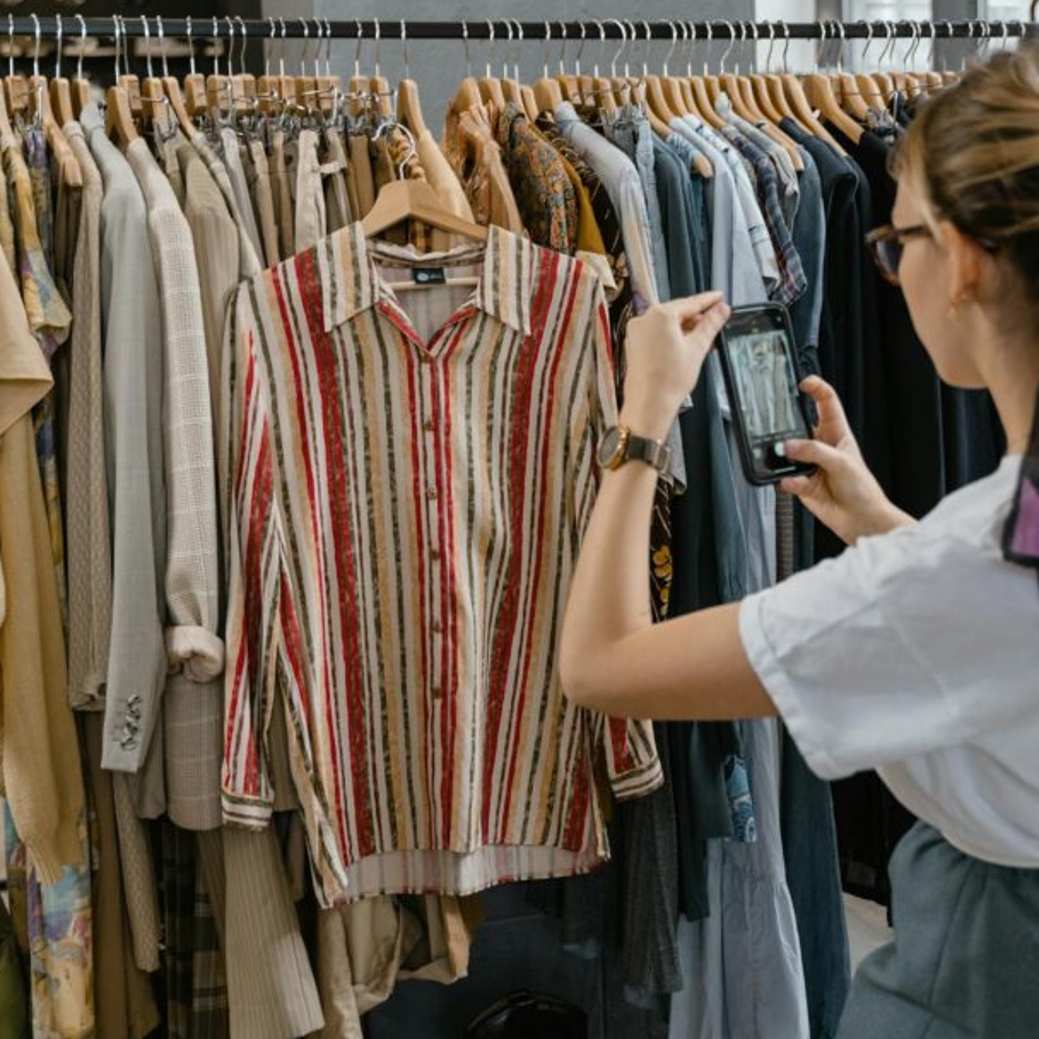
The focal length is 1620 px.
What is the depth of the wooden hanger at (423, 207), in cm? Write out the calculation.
Endpoints: (360, 222), (486, 228)
True span ≈ 15.8 cm
Apparent span = √((486 - 360)² + (228 - 222)²) = 126 px
Depth = focal length · true span / apparent span = 1620 · 15.8 / 126 = 203.1 cm
